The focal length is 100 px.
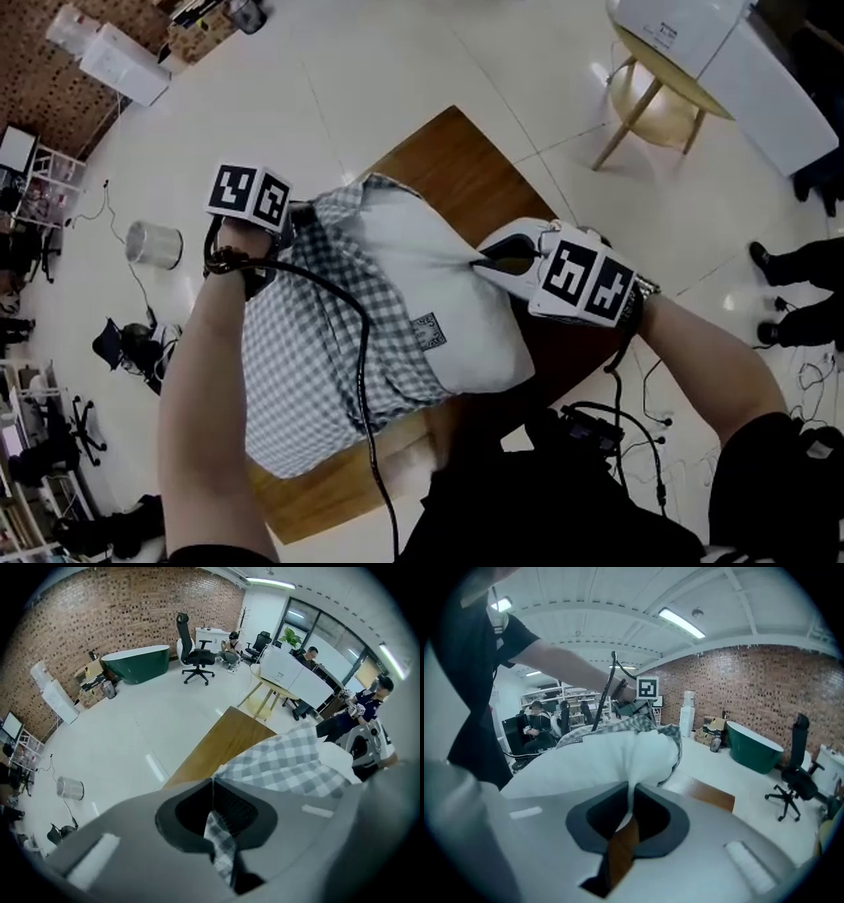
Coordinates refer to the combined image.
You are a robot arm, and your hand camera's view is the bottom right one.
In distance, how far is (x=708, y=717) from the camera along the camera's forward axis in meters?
1.959

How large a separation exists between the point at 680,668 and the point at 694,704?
1.243m

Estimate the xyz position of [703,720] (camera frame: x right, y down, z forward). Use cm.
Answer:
(187.0, -31.7, 236.7)

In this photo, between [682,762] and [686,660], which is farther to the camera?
[686,660]

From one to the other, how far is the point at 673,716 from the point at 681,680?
1182 millimetres

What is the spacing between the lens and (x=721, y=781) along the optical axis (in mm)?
1053

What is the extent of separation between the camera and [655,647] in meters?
2.771

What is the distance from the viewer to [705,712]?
2258mm

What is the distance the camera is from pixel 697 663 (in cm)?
210.6

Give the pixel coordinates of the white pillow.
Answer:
[602, 765]

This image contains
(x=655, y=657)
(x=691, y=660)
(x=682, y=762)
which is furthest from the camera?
(x=655, y=657)

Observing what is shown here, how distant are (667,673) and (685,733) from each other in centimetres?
218.8

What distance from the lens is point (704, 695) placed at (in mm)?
2181

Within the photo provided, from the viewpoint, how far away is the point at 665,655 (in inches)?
118.76

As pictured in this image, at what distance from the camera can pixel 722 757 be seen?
1.564 meters

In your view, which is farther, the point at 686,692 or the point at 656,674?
the point at 656,674

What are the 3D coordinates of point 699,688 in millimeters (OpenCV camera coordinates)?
(1776, -1179, 2268)

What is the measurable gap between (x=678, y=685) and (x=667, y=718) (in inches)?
47.93
